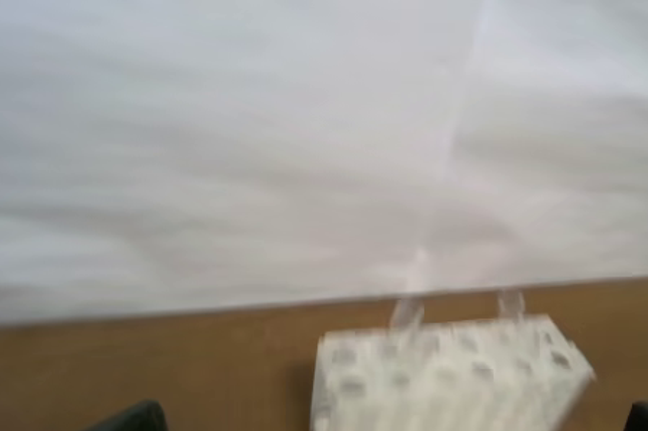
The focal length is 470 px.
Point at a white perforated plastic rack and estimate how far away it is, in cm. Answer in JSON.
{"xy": [440, 395], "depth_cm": 30.4}
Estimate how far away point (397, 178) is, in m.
0.41
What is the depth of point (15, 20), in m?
0.28
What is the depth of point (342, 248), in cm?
43.9
